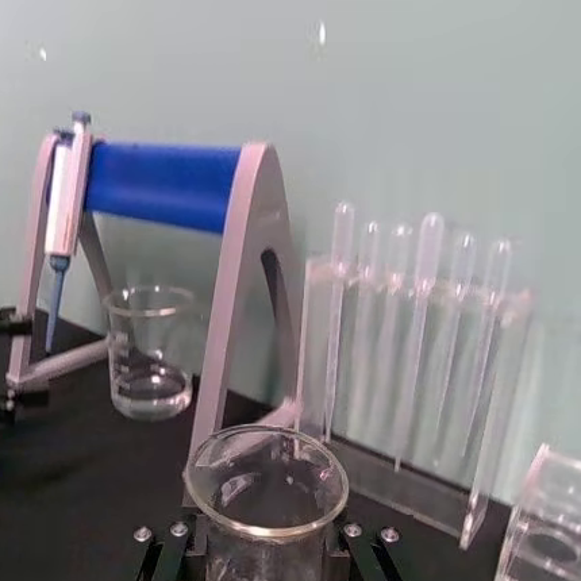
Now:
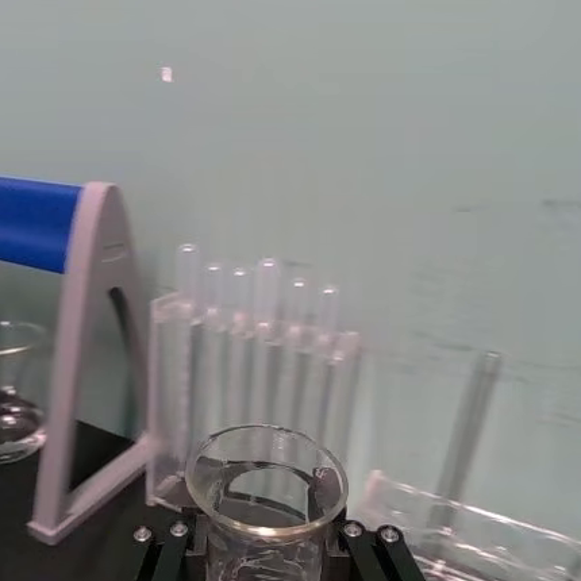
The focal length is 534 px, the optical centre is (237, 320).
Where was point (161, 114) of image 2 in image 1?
[315, 74]
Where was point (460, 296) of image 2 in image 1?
out of view
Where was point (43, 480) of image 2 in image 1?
[198, 433]
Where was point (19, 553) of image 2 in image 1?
[175, 499]
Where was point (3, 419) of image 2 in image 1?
[152, 380]
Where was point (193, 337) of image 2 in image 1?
[347, 298]
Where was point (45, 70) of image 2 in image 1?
[199, 42]
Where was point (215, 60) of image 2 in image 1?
[376, 11]
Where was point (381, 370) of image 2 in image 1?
[554, 337]
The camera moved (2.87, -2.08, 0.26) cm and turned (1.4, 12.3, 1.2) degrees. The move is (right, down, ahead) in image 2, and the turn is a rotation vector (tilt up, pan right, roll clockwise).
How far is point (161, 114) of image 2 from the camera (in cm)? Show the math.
Match in image 1: (315, 74)
Lens distortion: small
With the camera's turn undone = (315, 74) rotated by (-1.4, -12.3, -1.2) degrees = (195, 91)
Parallax in x = 195 - 161 = 34 px
Pixels from centre = 195 - 237 = -42 px
Depth = (focal length * move right - pixels from centre * move ahead) / parallax = (534 * 2.87 - (-42) * 0.26) / 34 = (1532.58 - (-10.92)) / 34 = 1543.5 / 34 = 45.4 cm
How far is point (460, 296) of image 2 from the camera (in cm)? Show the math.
Match in image 1: out of view, so can't triangulate
Depth ~ 36.6 cm
